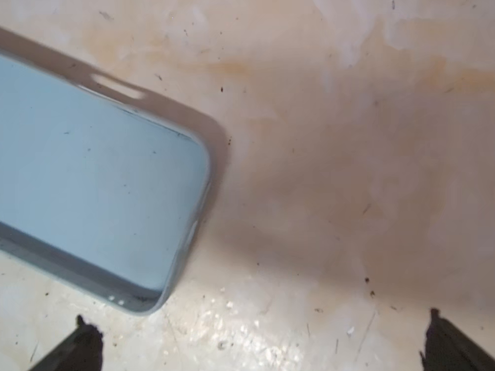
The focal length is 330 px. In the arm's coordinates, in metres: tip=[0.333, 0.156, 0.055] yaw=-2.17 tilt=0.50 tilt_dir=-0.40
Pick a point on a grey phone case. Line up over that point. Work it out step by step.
Grey phone case: pixel (40, 166)
Where the gripper would land: (270, 293)
Gap right in the picture ≈ -0.101 m
Gap up in the picture ≈ 0.050 m
Picture right, in the arm's axes = (cos(yaw), sin(yaw)) = (cos(-2.17), sin(-2.17)) = (-0.564, -0.826)
Picture up, in the arm's axes = (-sin(yaw), cos(yaw)) = (0.826, -0.564)
Move = gap right × picture right + gap up × picture up = -0.101 × (-0.564, -0.826) + 0.050 × (0.826, -0.564) = (0.098, 0.055) m
New position = tip + move = (0.333, 0.156) + (0.098, 0.055) = (0.431, 0.211) m
Distance to move = √(0.098² + 0.055²) = 0.112 m
Already lined up (within 0.02 m)? 0.112 ≥ 0.02, so no
